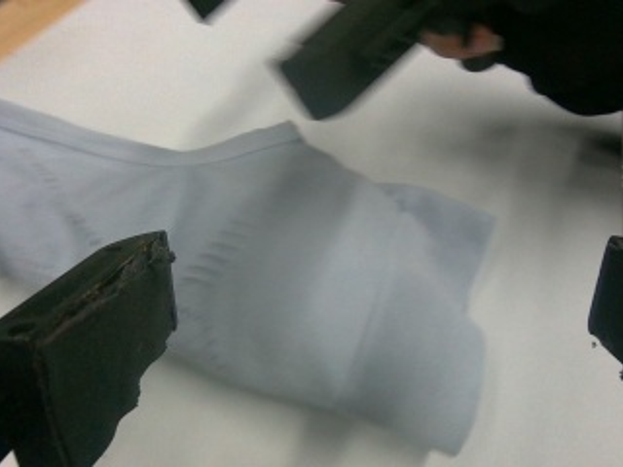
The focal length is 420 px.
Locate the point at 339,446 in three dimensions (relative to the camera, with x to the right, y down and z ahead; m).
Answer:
(0.014, 0.105, 0.205)

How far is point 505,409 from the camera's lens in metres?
0.215

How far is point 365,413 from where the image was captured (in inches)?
7.48

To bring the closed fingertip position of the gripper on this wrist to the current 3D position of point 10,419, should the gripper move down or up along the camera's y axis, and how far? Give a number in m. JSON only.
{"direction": "down", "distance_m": 0.019}

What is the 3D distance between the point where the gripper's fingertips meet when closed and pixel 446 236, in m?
0.165

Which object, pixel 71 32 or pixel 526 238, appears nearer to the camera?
pixel 526 238

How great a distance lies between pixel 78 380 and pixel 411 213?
23.1cm

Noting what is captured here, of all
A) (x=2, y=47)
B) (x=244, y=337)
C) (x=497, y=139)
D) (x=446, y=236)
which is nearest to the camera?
(x=244, y=337)

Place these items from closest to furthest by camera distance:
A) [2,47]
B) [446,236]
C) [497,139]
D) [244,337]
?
[244,337] < [446,236] < [497,139] < [2,47]

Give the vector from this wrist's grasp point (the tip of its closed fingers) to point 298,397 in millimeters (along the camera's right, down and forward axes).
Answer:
(-24, 70, 84)

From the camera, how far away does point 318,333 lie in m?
0.204

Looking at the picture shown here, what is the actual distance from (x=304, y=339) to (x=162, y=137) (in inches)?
7.90

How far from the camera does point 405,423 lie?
0.635 feet

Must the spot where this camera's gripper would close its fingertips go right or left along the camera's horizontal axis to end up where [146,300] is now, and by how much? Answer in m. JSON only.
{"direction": "left", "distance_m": 0.050}

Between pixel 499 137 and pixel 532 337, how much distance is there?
166mm

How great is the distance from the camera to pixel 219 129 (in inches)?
12.81

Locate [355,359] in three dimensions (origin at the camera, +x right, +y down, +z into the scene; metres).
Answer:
(0.021, 0.060, 0.200)

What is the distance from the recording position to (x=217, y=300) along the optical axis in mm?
218

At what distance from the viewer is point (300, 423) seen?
0.211m

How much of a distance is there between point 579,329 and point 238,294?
19.9 centimetres

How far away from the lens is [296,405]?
21.6 centimetres

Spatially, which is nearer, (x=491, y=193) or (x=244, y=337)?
(x=244, y=337)

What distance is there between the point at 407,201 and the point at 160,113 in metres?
0.202

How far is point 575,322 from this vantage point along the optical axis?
0.792 feet

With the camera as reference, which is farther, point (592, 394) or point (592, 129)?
point (592, 129)

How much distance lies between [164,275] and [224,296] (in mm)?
133

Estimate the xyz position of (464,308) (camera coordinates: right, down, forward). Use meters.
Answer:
(0.090, 0.044, 0.241)
